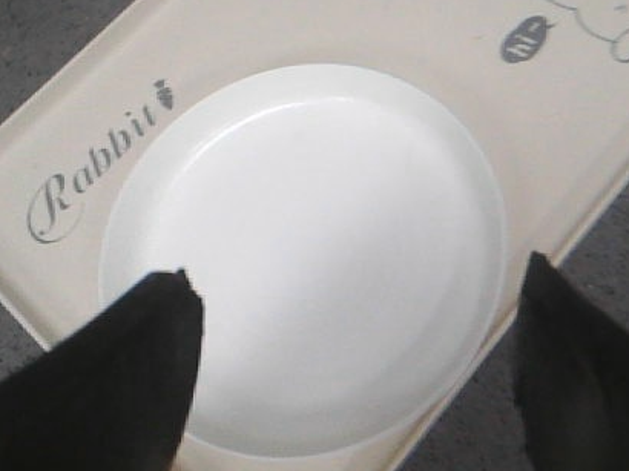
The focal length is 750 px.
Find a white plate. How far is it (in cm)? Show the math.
Pixel: (327, 204)
Endpoints: (207, 97), (417, 417)
Span in pixels = sqrt((417 - 207)**2 + (417 - 97)**2) = 383 px
Physical span ~ 17.9 cm
Distance from the camera = focal length * physical span / span in pixels = 750 * 17.9 / 383 = 35.1 cm
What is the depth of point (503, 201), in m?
0.35
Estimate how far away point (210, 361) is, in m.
0.33
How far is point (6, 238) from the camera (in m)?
0.38
